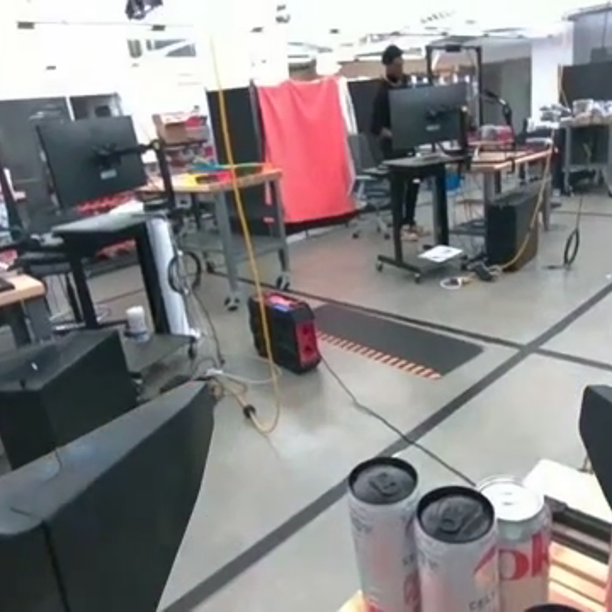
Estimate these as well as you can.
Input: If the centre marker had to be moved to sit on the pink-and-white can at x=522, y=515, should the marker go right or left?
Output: Right
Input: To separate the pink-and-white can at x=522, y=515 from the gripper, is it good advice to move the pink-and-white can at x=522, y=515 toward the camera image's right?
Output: Yes
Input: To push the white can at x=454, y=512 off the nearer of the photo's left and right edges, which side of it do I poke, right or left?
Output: Left
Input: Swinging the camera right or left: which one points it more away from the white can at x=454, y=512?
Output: Left
